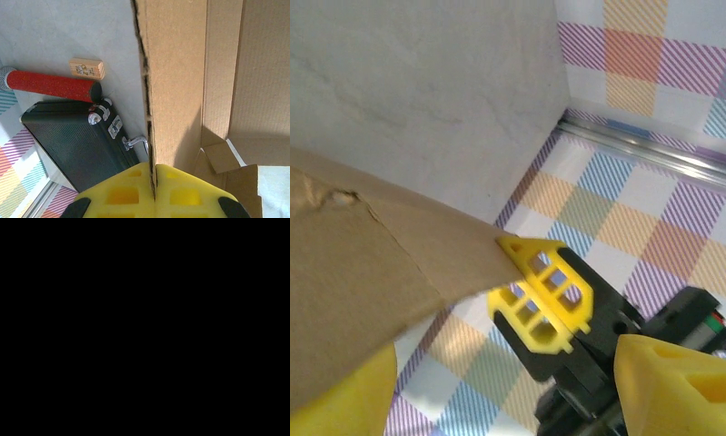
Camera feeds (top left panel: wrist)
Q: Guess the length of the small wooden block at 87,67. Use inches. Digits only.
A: 2.4
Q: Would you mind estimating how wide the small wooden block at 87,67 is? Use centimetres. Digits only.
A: 3.2
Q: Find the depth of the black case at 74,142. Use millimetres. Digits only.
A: 399
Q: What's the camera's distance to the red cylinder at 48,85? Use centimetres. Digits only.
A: 37.1
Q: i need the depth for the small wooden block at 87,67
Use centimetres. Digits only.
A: 34.5
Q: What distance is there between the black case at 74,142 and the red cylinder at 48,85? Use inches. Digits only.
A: 4.7
